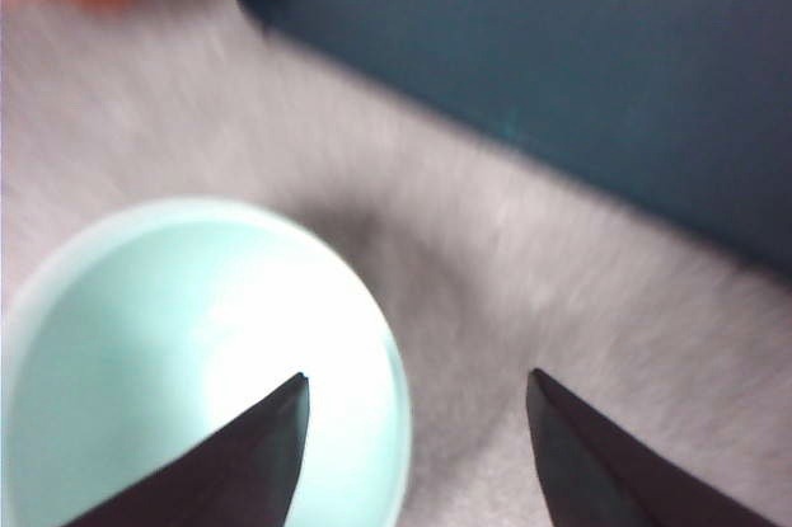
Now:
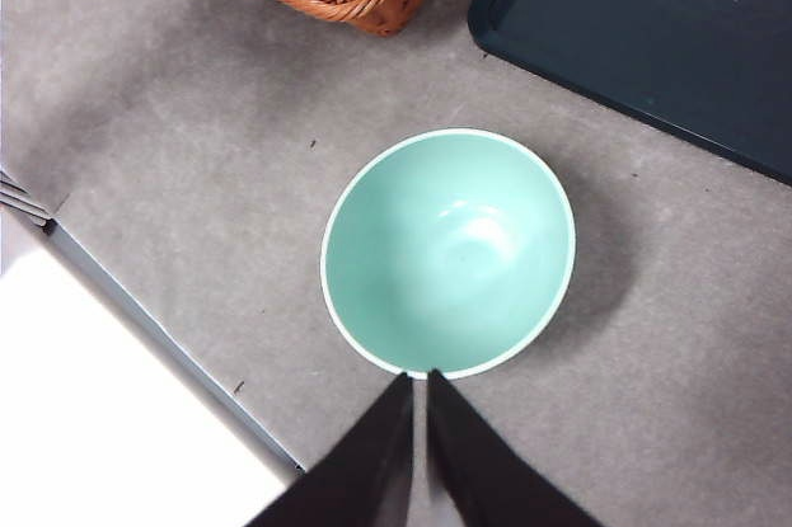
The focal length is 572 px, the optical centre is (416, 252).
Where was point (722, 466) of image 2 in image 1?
out of view
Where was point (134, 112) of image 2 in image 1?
out of view
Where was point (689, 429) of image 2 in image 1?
out of view
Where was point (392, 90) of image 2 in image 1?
[124, 98]
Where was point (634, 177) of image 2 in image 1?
[495, 241]
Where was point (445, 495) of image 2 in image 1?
on the gripper
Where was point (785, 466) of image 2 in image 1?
out of view
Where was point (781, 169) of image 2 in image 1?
[698, 231]
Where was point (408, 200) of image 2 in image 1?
[145, 309]
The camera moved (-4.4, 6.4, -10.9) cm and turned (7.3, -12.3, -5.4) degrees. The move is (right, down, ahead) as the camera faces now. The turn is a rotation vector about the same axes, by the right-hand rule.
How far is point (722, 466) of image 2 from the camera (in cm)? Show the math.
Same point in image 1: out of view, so can't triangulate
Depth ≈ 24.7 cm
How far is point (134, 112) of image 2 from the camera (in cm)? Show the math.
Same point in image 1: out of view, so can't triangulate
Depth ≈ 44.0 cm
